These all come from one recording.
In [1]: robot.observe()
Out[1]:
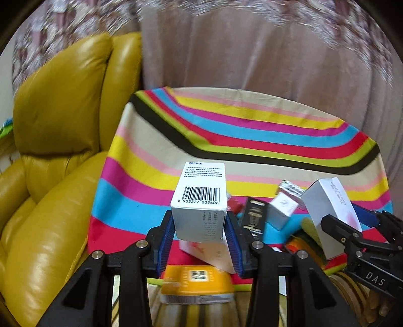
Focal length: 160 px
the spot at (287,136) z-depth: 52 centimetres.
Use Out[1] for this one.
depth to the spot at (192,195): 11 centimetres.
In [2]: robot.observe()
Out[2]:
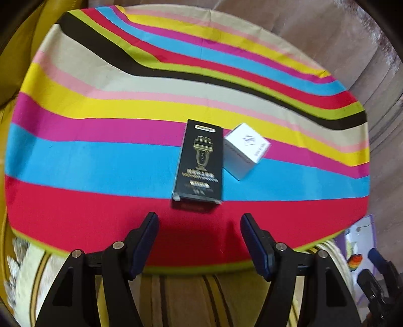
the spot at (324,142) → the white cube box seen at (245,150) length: 33 centimetres.
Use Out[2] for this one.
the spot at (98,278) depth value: 8 centimetres.
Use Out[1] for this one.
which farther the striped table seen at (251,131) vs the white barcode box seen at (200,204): The striped table.
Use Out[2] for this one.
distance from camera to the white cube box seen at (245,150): 15 centimetres.
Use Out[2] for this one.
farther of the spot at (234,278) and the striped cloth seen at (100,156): The striped cloth seen at (100,156).
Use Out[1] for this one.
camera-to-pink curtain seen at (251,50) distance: 42 centimetres.
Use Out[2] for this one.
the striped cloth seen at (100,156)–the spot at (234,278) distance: 19 centimetres.
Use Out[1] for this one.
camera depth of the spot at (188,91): 55 centimetres.
